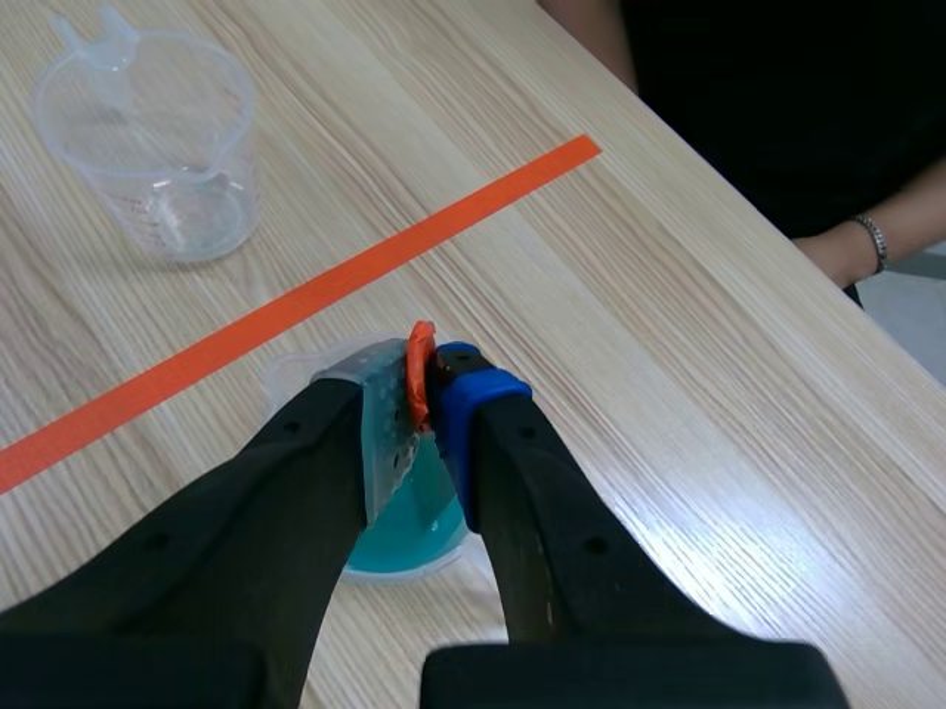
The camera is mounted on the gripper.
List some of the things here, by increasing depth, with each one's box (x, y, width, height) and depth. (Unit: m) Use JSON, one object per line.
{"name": "orange tape strip", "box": [0, 136, 600, 357], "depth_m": 0.281}
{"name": "clear plastic cup", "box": [34, 6, 223, 255], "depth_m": 0.332}
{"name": "silver beaded bracelet", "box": [850, 214, 38, 61], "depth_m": 0.542}

